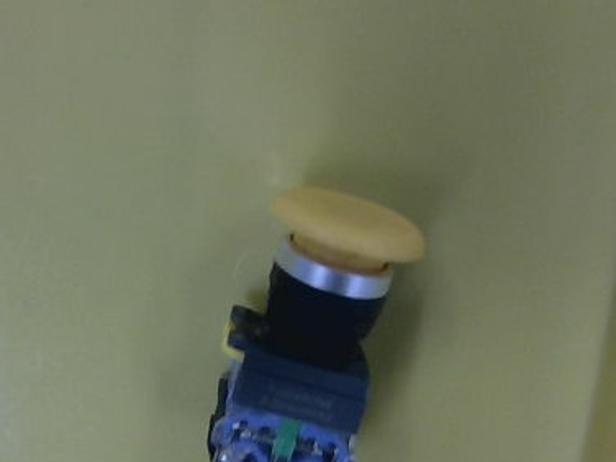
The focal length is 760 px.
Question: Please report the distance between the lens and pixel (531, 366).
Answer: 222mm.

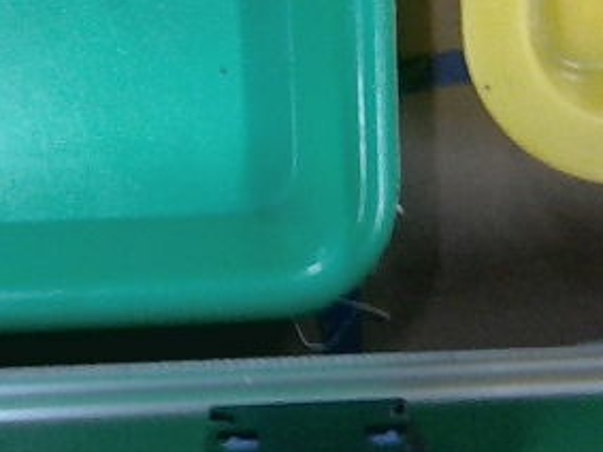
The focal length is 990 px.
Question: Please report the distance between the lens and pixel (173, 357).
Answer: 236mm.

